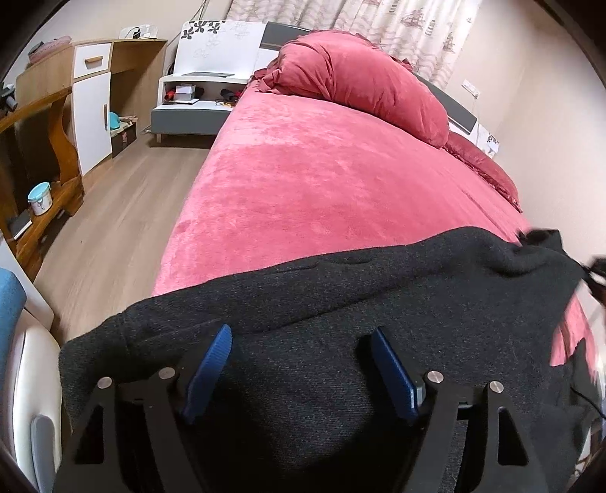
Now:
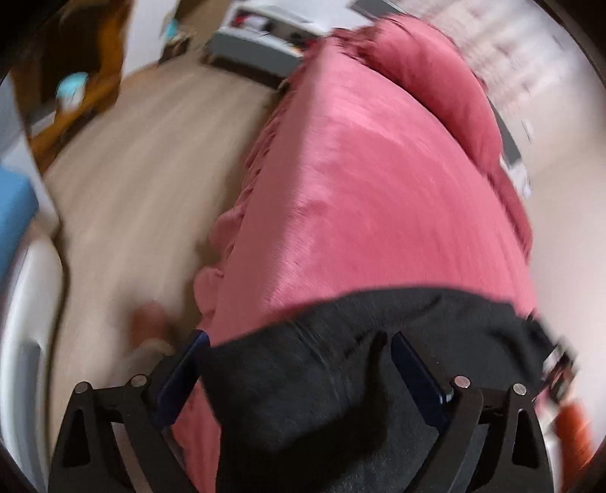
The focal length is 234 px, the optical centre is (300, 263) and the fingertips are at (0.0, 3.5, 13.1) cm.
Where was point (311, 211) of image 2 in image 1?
[178, 231]
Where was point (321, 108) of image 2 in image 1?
[214, 145]
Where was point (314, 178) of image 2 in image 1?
[189, 204]
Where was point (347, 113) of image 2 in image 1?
[232, 139]
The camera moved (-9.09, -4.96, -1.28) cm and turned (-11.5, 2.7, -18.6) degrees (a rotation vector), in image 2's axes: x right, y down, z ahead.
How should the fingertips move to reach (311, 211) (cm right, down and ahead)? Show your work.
Match in image 1: (178, 231)
Lens distortion: too large to triangulate
Depth by eye ≈ 16.0 cm
Right of the camera ≈ 0.7 cm
Down from the camera ≈ -3.7 cm
From the fingertips = (right, down, depth) - fingertips = (0.7, -3.7, 16.0) - (0.0, 3.5, 13.1) = (0.7, -7.2, 2.9) cm
Between the fingers? no
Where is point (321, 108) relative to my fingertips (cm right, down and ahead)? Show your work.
Match in image 1: (214, 145)
Lens distortion: too large to triangulate
Depth by eye ≈ 24.3 cm
Right of the camera ≈ 2.5 cm
Down from the camera ≈ -19.2 cm
From the fingertips = (right, down, depth) - fingertips = (2.5, -19.2, 24.3) - (0.0, 3.5, 13.1) = (2.5, -22.7, 11.2) cm
Between the fingers? no
